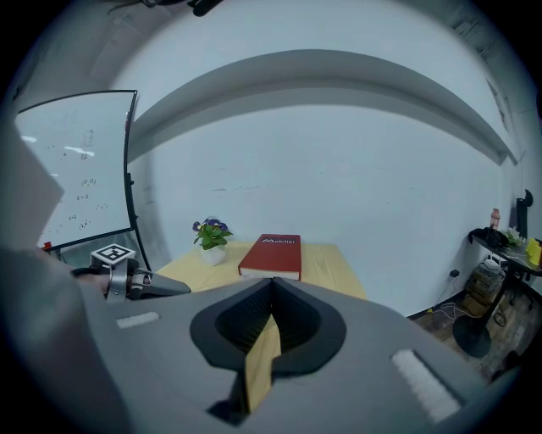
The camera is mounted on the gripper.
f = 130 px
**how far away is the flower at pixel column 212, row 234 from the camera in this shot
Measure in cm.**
That's 34 centimetres.

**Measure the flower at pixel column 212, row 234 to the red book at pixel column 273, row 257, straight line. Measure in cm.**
Estimated: 19 centimetres.

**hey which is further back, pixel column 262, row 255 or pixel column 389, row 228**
Probably pixel column 389, row 228.

